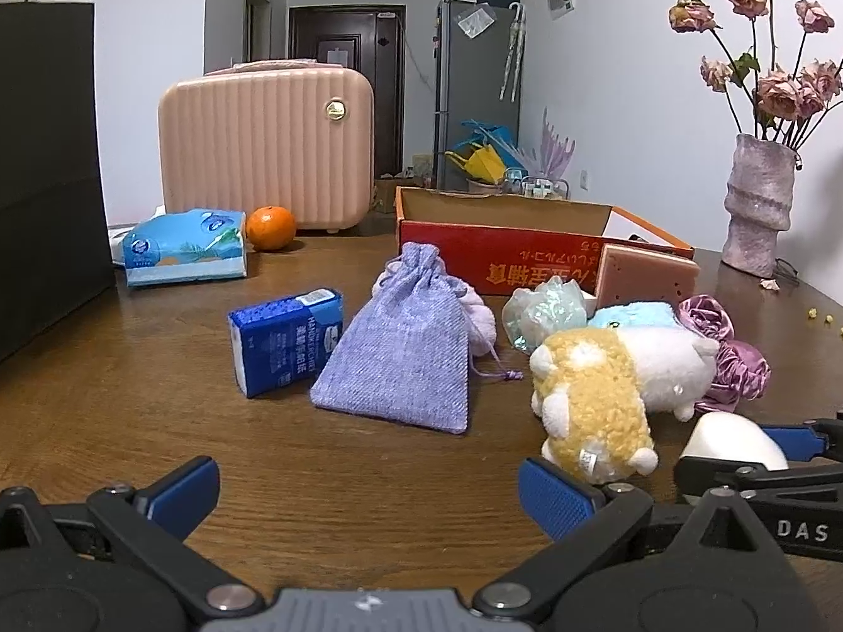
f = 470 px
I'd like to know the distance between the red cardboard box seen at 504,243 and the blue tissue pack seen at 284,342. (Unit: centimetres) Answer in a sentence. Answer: The red cardboard box seen at 504,243 and the blue tissue pack seen at 284,342 sit about 24.7 cm from each other.
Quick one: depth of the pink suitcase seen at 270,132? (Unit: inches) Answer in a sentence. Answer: The distance from the camera to the pink suitcase seen at 270,132 is 22.7 in.
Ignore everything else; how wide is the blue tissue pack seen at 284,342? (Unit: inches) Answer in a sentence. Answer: Side to side, the width of the blue tissue pack seen at 284,342 is about 2.9 in.
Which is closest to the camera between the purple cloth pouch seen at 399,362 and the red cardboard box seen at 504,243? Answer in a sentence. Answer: Of the purple cloth pouch seen at 399,362 and the red cardboard box seen at 504,243, the lower depth value goes to the purple cloth pouch.
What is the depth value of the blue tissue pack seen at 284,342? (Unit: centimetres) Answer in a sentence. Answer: Relative to the camera, the blue tissue pack seen at 284,342 sits at a depth of 28.8 cm.
